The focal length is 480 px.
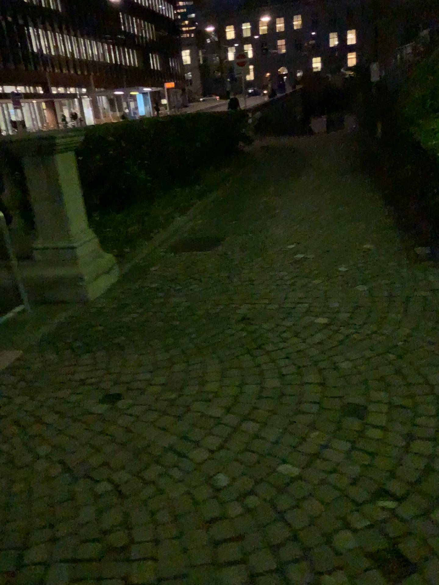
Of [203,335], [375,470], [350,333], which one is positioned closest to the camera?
[375,470]

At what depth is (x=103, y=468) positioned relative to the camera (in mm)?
2162

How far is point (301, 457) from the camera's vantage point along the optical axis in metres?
2.07

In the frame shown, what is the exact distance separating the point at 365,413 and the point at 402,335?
0.86 meters

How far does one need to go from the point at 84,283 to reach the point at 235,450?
8.70 feet

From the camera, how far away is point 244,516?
180cm

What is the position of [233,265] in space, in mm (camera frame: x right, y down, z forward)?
(144, -205, 4730)

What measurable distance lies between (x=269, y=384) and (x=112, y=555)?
1.22 meters

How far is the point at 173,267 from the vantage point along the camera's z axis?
16.2 ft

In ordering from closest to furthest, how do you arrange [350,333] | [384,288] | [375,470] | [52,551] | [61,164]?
1. [52,551]
2. [375,470]
3. [350,333]
4. [384,288]
5. [61,164]

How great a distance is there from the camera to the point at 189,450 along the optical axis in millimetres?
2205

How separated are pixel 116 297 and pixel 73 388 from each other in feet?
4.90

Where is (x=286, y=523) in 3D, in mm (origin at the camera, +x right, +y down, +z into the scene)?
(244, 859, 1751)

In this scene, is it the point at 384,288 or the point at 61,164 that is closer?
the point at 384,288

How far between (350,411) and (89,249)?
9.65ft

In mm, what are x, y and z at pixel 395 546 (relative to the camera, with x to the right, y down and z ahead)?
(594, 872, 1622)

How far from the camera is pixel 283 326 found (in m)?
3.31

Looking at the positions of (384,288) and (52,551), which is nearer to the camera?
(52,551)

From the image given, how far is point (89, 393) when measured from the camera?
111 inches

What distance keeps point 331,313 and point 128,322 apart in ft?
5.05

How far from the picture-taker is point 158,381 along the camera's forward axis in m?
2.84

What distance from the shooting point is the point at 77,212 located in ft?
14.2

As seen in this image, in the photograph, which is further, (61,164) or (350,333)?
(61,164)
